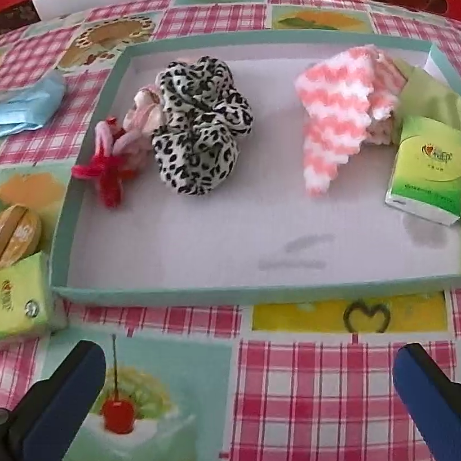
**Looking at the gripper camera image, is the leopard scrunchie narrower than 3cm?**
No.

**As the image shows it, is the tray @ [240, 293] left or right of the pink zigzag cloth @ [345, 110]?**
Left.

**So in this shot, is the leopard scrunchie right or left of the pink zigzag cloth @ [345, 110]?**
Left.

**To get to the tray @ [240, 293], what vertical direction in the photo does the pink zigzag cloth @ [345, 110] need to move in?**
Down.

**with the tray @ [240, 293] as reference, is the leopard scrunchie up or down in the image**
Up.

